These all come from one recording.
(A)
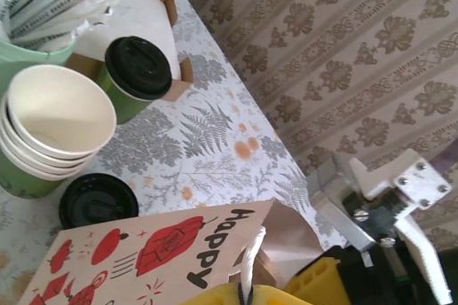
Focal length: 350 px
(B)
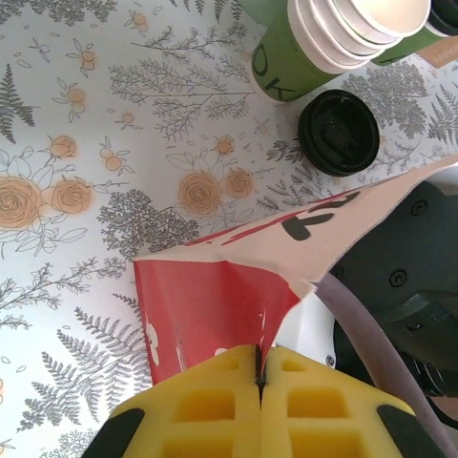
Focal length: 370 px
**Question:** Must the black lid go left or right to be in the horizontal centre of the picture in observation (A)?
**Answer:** Right.

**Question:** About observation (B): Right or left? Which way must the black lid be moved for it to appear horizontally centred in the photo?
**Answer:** Left.

